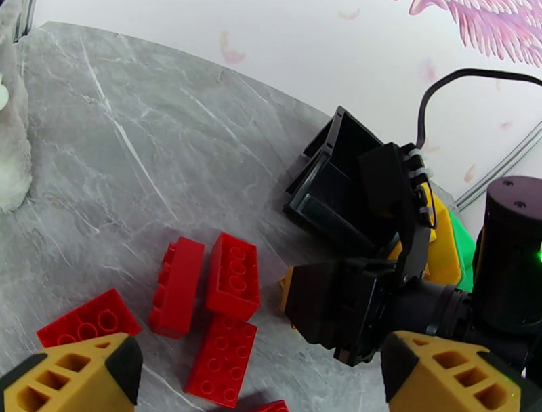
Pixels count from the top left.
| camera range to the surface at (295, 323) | 0.191 m |
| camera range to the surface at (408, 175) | 0.169 m |
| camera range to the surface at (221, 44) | 0.393 m |
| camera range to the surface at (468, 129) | 0.524 m |
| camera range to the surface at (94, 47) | 0.298 m |
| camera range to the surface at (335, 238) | 0.270 m |
